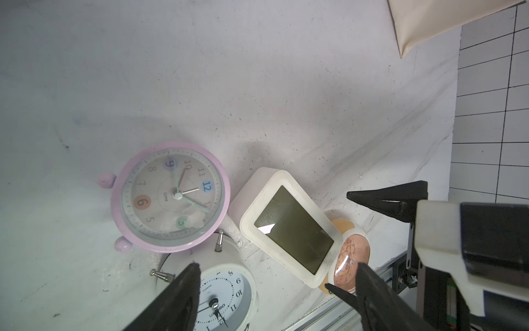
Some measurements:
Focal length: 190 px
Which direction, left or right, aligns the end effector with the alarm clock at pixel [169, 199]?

left

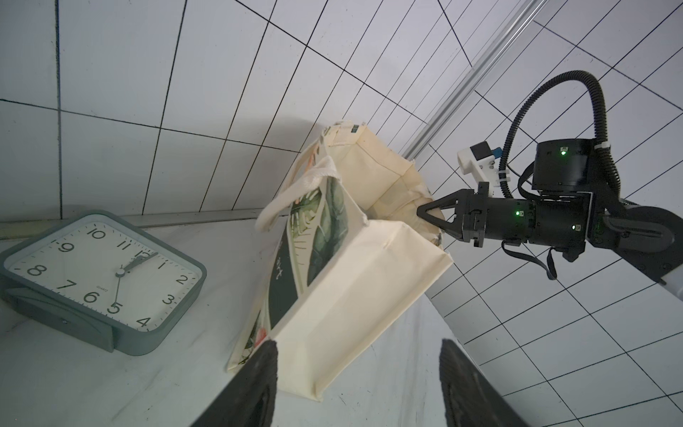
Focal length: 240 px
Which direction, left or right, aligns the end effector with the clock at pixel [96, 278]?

left

